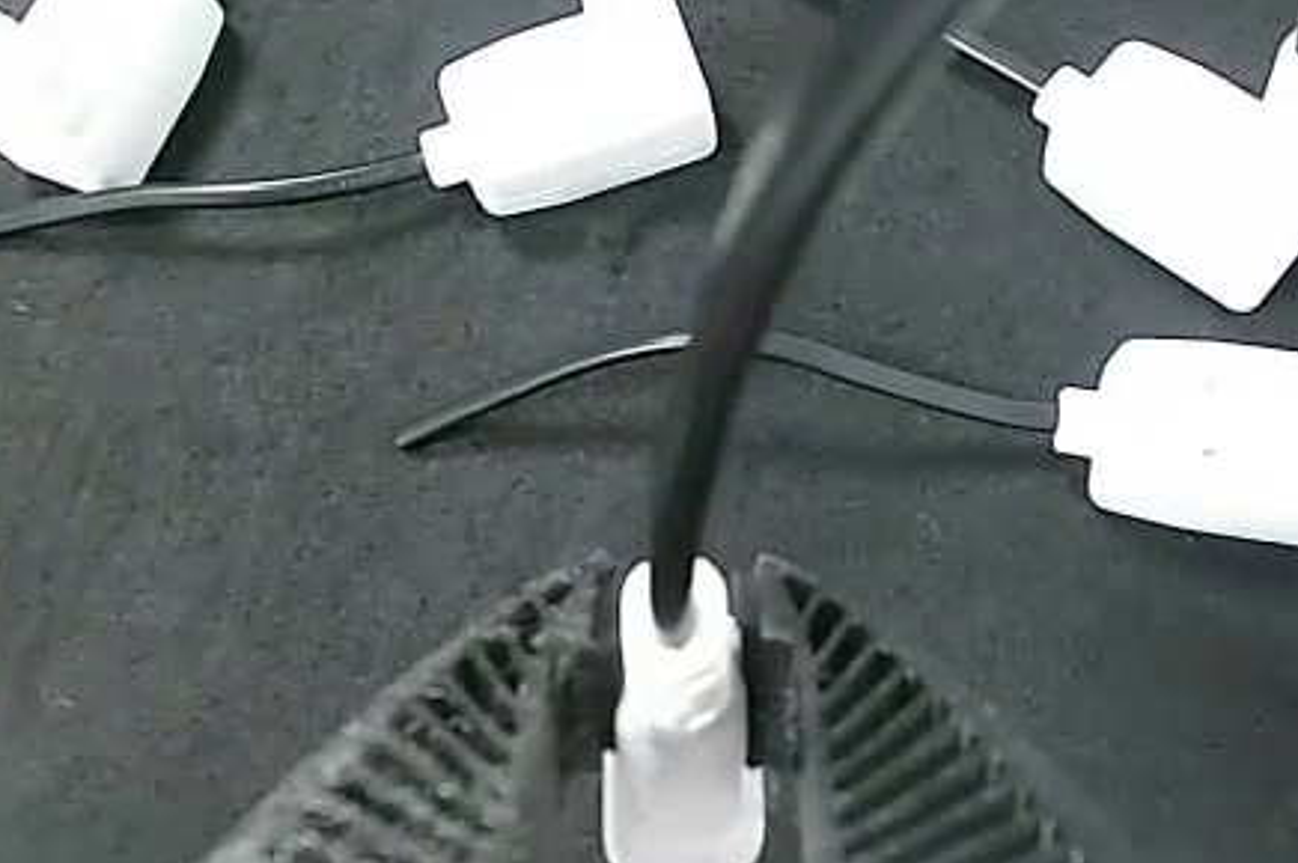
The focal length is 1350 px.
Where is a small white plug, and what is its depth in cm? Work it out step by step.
Pixel: (686, 801)
Edge pixels: (617, 721), (745, 721)
Size in pixels = 745 - 617 = 128 px
Actual size ≈ 1.2 cm
Depth = focal length · actual size / size in pixels = 1350 · 1.2 / 128 = 12.7 cm
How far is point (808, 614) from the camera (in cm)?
12.5
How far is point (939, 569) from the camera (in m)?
0.24
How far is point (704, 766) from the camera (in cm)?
12.4
